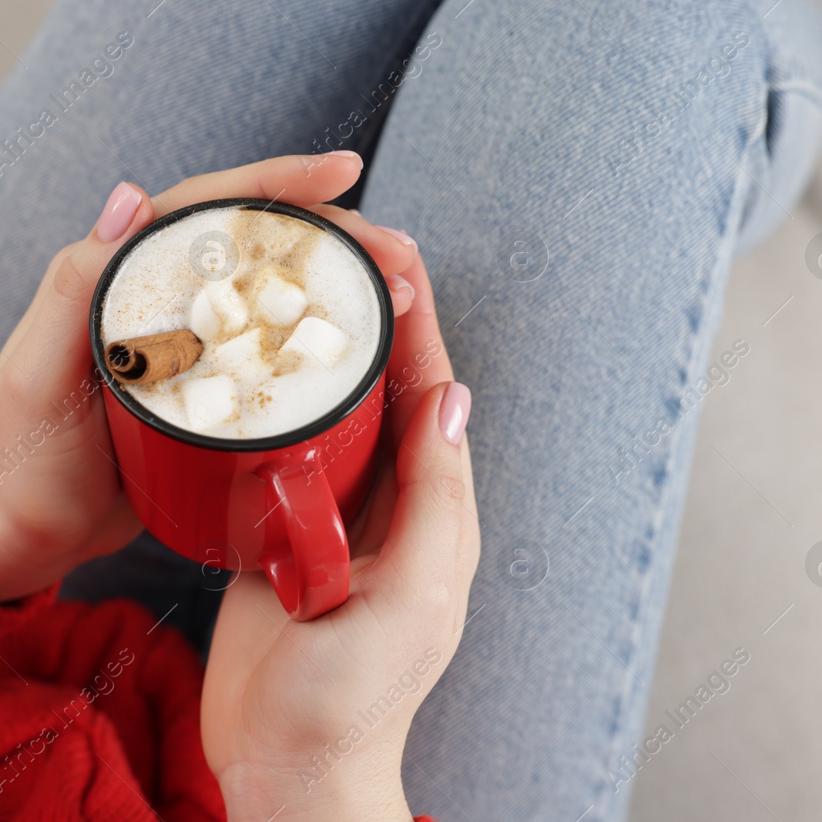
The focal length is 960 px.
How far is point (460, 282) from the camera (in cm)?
36.4
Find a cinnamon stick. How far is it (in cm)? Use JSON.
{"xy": [153, 357], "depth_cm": 25.0}
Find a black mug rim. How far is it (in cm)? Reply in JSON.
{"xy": [257, 441], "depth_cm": 24.4}
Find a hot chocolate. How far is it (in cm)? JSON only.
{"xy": [249, 320], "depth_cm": 27.3}
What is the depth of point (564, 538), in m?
0.352
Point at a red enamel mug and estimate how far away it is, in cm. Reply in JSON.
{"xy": [253, 476], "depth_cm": 25.5}
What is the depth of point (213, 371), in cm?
26.6
